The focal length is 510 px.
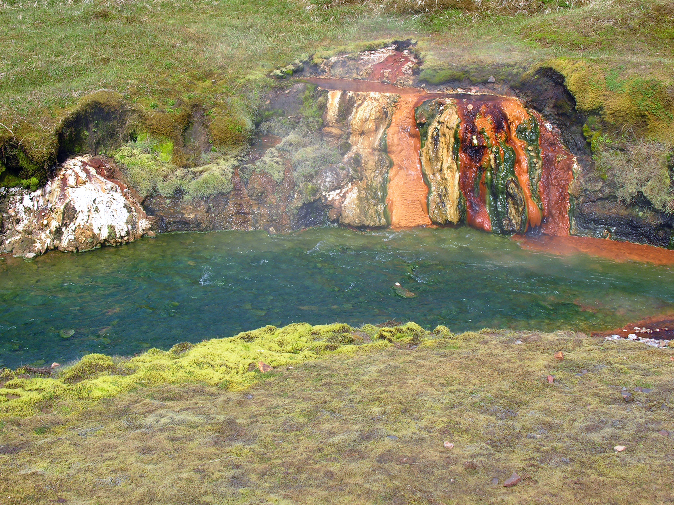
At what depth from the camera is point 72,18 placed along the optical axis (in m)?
27.7

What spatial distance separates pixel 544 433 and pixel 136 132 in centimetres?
1858

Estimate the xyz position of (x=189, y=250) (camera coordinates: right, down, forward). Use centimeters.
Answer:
(-499, -8, 1735)

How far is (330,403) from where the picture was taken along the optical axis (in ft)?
29.9

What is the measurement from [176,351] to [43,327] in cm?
379

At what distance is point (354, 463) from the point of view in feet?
23.0

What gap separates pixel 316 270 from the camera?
15978mm

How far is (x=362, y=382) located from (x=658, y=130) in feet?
49.9

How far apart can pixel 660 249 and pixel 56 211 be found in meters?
20.4

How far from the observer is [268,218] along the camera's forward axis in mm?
19314

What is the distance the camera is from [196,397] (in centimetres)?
955

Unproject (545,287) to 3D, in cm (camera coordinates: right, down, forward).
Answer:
(604, 100, 1498)

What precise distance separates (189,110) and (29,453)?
1713cm

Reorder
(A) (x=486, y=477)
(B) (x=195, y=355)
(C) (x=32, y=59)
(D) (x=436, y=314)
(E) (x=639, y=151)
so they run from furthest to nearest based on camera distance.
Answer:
(C) (x=32, y=59) > (E) (x=639, y=151) > (D) (x=436, y=314) > (B) (x=195, y=355) > (A) (x=486, y=477)

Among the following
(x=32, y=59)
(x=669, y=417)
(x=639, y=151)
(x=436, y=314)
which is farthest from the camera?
(x=32, y=59)

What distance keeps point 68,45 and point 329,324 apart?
69.2 feet

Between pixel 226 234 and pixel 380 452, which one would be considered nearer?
pixel 380 452

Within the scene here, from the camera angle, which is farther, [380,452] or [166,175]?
[166,175]

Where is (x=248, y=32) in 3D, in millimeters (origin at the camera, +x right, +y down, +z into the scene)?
(-4965, -12364, 28667)

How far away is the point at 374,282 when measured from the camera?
15298 mm

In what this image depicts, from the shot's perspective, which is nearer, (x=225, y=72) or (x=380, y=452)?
(x=380, y=452)

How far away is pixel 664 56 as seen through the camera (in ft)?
70.1

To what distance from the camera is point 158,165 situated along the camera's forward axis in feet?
64.6
